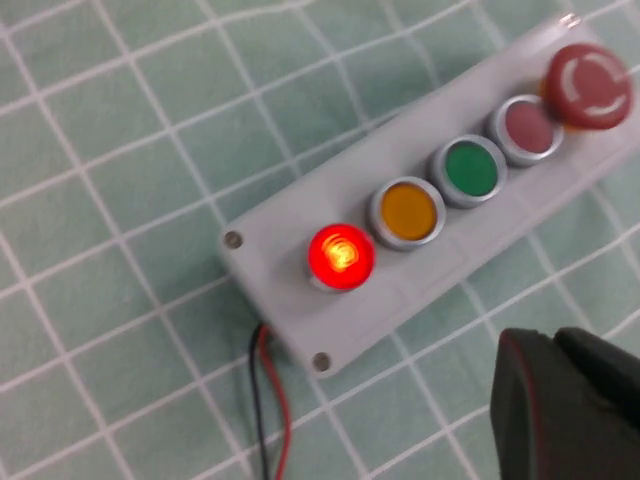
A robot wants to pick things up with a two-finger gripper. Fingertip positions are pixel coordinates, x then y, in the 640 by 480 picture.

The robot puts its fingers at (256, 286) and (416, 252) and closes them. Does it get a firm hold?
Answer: Yes

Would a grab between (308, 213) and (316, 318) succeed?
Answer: Yes

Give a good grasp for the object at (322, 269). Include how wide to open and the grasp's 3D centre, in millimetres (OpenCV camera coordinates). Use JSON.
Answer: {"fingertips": [[293, 219], [380, 306]], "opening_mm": 48, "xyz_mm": [9, 6, 239]}

